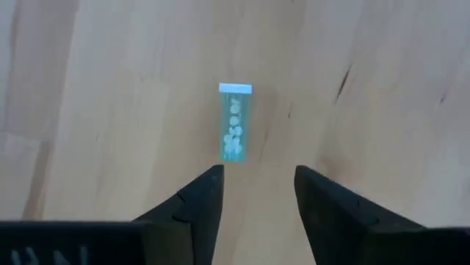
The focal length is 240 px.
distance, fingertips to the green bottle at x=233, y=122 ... 10 cm
